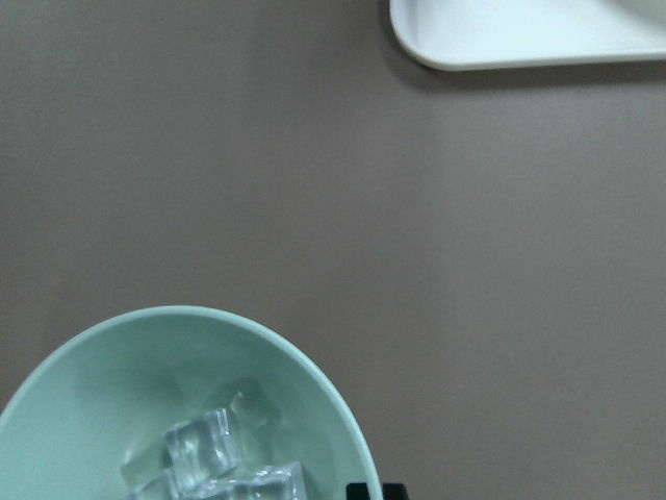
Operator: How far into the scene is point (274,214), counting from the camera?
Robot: 10 inches.
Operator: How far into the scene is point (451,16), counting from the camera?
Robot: 10 inches.
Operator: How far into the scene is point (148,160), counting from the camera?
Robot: 10 inches.
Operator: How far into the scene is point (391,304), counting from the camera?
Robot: 9 inches.
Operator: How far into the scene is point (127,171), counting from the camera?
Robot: 10 inches.
